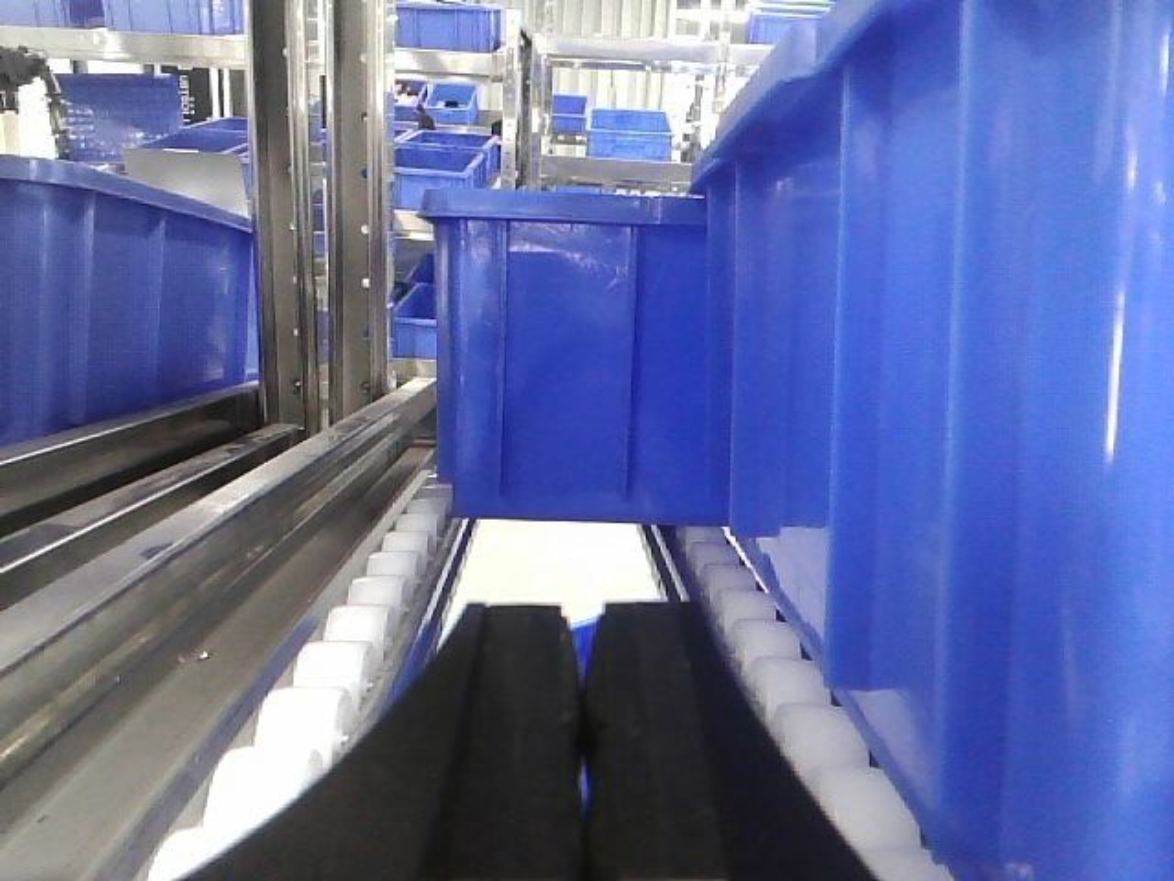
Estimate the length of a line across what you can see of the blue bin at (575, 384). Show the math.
Actual span ≈ 17.4 cm
Opposite edges: (575, 195), (575, 518)
Span in pixels = 518 - 195 = 323 px
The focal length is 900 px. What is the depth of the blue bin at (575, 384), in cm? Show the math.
Depth = focal length * actual span / span in pixels = 900 * 17.4 / 323 = 48.5 cm
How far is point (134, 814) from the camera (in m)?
0.261
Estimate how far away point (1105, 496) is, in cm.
15.2
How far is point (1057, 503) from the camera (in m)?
0.161
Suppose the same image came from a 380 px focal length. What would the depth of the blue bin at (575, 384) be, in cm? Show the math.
Depth = focal length * actual span / span in pixels = 380 * 17.4 / 323 = 20.5 cm
